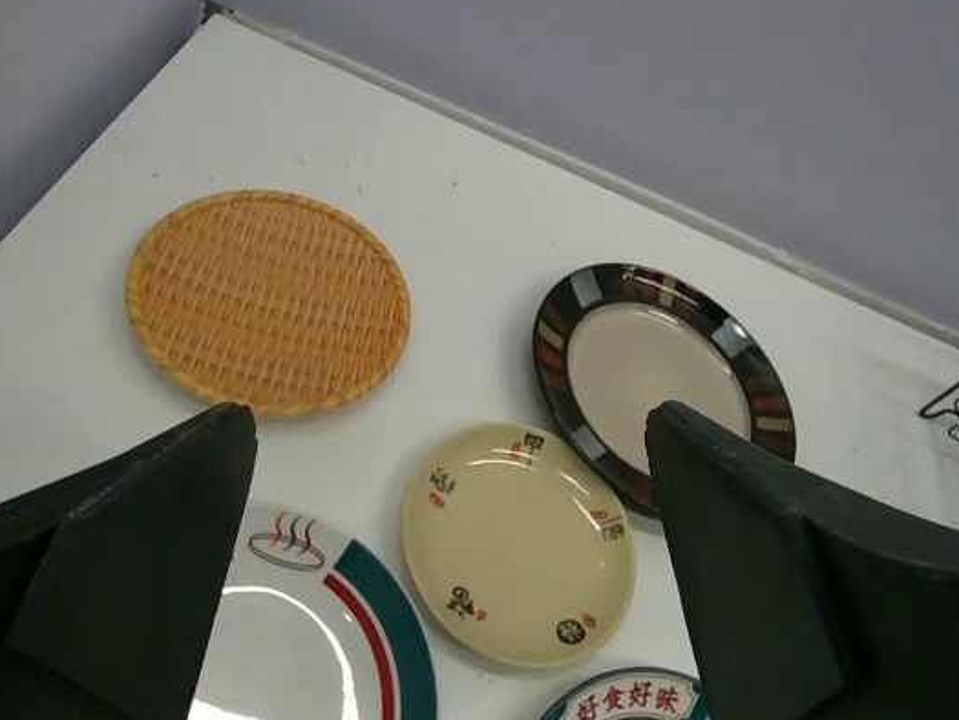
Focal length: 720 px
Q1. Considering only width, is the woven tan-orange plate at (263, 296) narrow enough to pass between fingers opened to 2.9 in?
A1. No

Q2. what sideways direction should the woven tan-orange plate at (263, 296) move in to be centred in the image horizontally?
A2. Right

